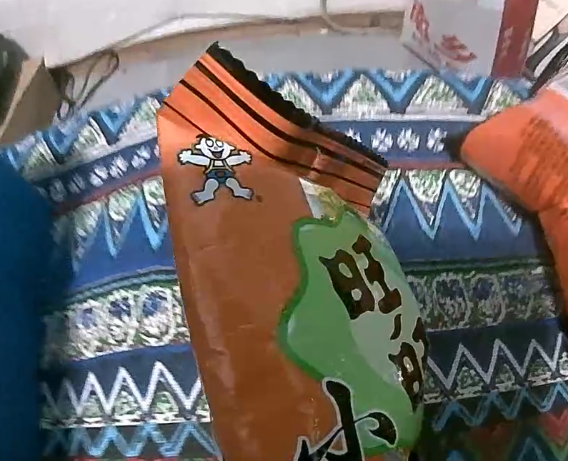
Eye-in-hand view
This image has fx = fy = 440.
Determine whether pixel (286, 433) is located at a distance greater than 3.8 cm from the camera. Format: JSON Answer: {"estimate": true}
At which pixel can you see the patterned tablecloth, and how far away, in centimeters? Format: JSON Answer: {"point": [119, 277], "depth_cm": 18.1}
